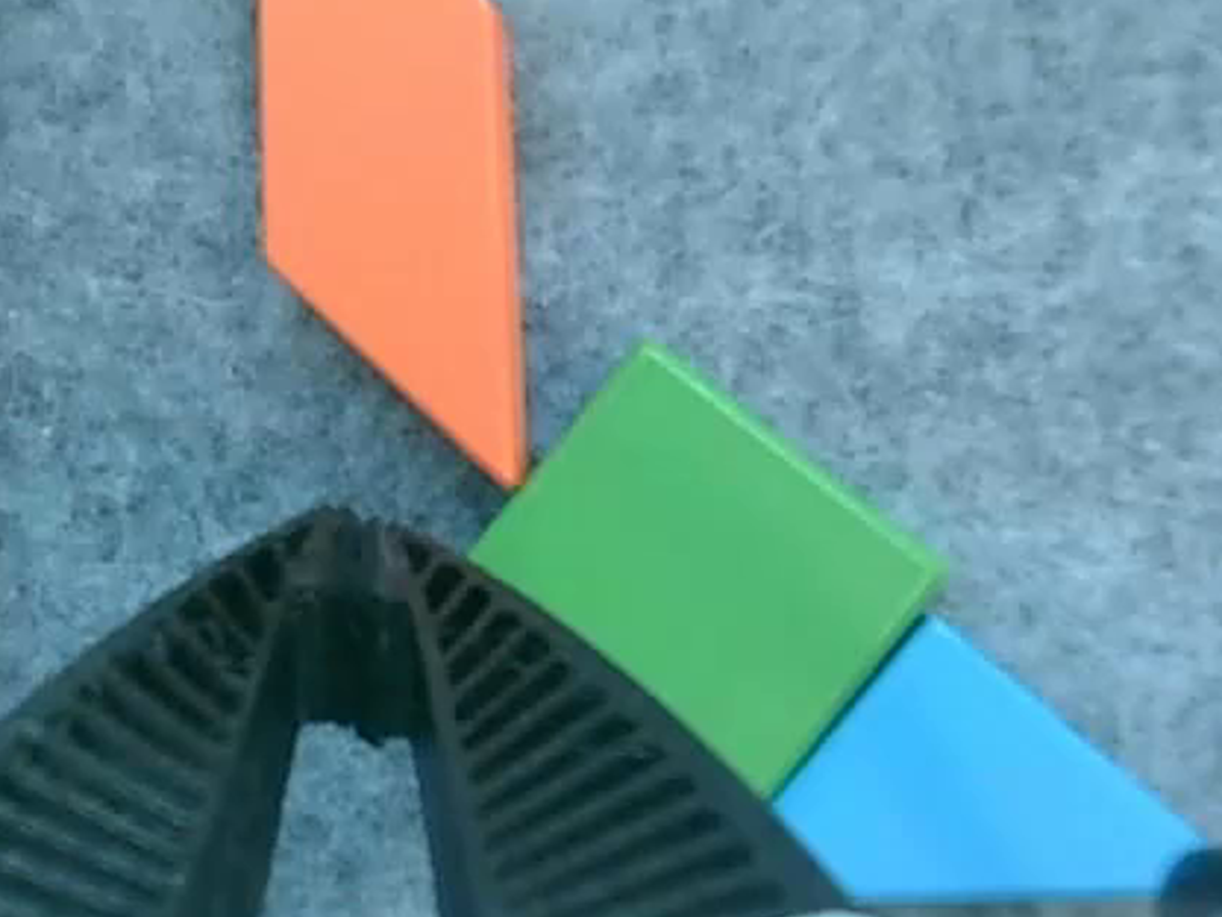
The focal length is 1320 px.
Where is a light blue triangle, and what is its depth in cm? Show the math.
Position in the image: (967, 783)
Opposite edges: (930, 901), (1070, 731)
Size in the image = sqrt((1070 - 930)**2 + (901 - 731)**2) = 220 px
Real size ~ 1.9 cm
Distance = focal length * real size / size in the image = 1320 * 1.9 / 220 = 11.4 cm
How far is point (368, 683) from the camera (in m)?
0.11
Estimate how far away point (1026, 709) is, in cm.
11.7
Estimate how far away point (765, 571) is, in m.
0.12
